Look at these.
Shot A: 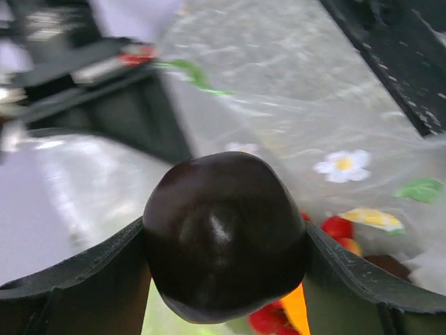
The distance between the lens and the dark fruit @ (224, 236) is 10.8 cm.
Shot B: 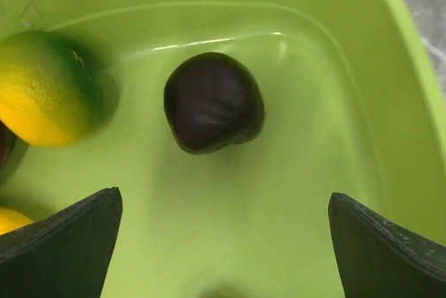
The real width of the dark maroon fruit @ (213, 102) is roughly 5.9 cm.
